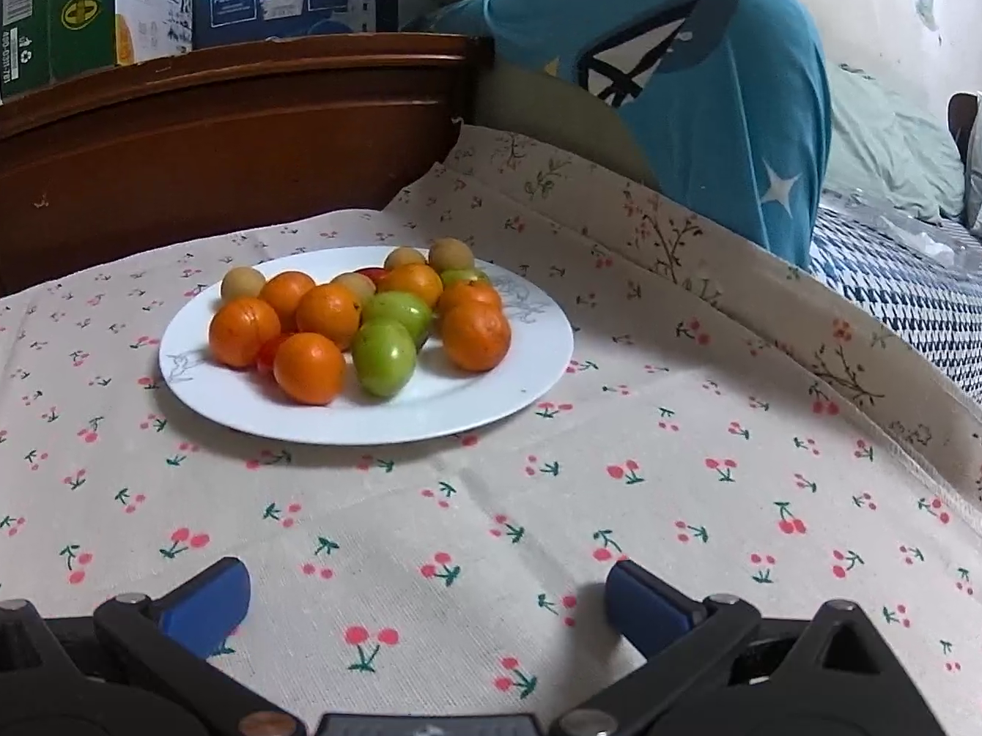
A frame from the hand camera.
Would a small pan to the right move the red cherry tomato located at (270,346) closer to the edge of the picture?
yes
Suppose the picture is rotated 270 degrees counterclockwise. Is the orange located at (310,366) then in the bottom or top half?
top
